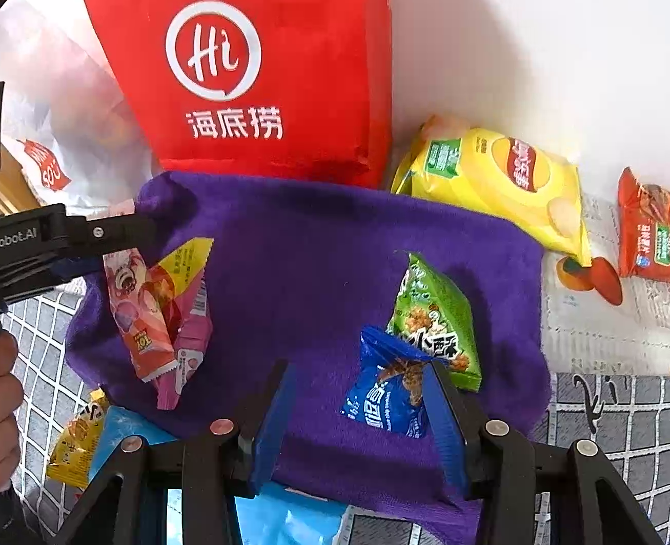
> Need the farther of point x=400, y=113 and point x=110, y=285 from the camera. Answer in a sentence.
As for point x=400, y=113 and point x=110, y=285, the farther away is point x=400, y=113.
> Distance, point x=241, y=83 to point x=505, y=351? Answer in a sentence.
The straight-line distance between point x=241, y=83 and point x=505, y=351 is 25.0 cm.
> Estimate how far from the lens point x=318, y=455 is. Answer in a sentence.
Point x=318, y=455 is at a depth of 15.9 cm.
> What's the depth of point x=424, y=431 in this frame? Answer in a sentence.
Point x=424, y=431 sits 16.5 cm from the camera.
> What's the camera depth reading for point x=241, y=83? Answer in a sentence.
As far as I can tell, point x=241, y=83 is 18.9 cm from the camera.
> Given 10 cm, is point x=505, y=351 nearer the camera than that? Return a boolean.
False
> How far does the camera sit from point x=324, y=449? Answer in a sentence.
Point x=324, y=449 has a depth from the camera of 16.5 cm.
